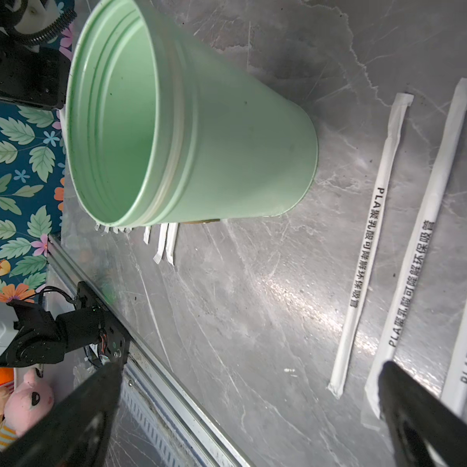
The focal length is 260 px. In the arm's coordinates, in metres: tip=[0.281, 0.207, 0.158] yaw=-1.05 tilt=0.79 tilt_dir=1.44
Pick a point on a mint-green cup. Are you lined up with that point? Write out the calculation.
Mint-green cup: at (189, 144)
Spot straight below the gripper: (355, 294)
Gap right in the image ≈ -0.036 m
Gap up in the image ≈ 0.085 m
Image right, in the arm's axes = (cos(yaw), sin(yaw)) = (cos(-1.05), sin(-1.05)) = (0.498, -0.867)
Image up, in the arm's axes = (-sin(yaw), cos(yaw)) = (0.867, 0.498)
Move = gap right × image right + gap up × image up = -0.036 × (0.498, -0.867) + 0.085 × (0.867, 0.498) = (0.056, 0.074) m
New position = tip + move = (0.281, 0.207) + (0.056, 0.074) = (0.337, 0.281) m
Distance to move = √(0.056² + 0.074²) = 0.093 m
Lined up (within 0.02 m)? 0.093 ≥ 0.02, so no
